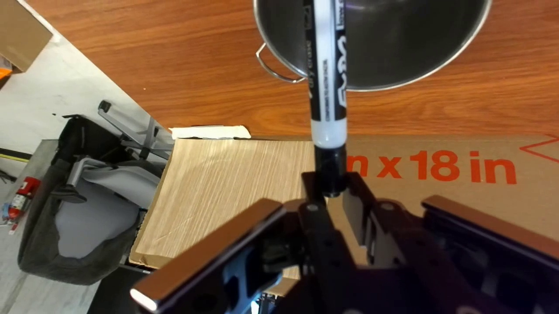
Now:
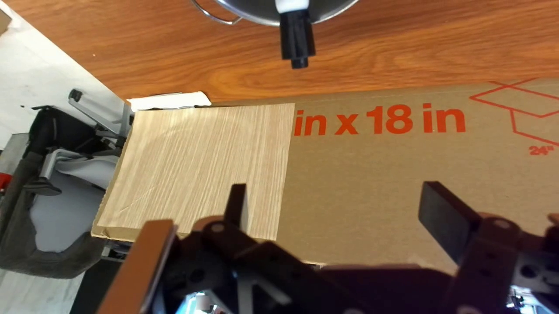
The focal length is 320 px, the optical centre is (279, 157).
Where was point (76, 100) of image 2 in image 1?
[105, 111]
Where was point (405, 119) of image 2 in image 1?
[451, 166]
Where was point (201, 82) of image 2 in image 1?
[244, 117]
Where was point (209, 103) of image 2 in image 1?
[249, 136]
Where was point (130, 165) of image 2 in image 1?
[169, 192]
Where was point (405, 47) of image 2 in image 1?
[457, 98]
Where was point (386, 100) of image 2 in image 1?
[431, 145]
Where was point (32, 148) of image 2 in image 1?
[60, 155]
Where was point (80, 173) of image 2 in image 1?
[105, 182]
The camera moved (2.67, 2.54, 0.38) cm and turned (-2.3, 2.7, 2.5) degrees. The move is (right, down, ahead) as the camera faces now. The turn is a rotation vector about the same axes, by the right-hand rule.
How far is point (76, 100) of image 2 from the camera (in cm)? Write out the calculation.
In image 1: (105, 111)
Lens distortion: small
Without the rotation = (105, 111) rotated by (2.3, -2.7, -2.5) degrees = (82, 105)
Disparity in x = 82 − 76 = 6 px, too small to triangulate
Estimated depth ≈ 183.1 cm
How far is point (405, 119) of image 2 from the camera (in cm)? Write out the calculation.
In image 1: (451, 166)
Lens distortion: small
Without the rotation = (451, 166) rotated by (2.3, -2.7, -2.5) degrees = (432, 146)
Disparity in x = 432 − 405 = 27 px
Pixels from centre = 432 − 279 = 153 px
Depth = (focal length × move right − pixels from centre × move ahead) / disparity = (320 × 2.67 − 153 × 0.38) / 27 = (854.4 − 58.14) / 27 = 796.26 / 27 = 29.5 cm
